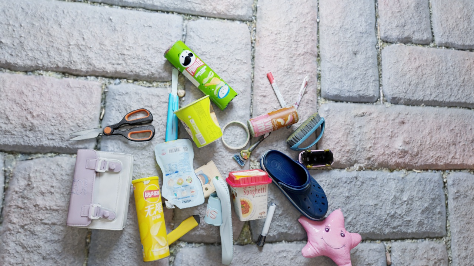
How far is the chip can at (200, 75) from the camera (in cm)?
98.5
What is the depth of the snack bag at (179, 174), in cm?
93.8
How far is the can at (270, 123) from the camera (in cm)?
100.9
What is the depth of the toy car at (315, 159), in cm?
104.2
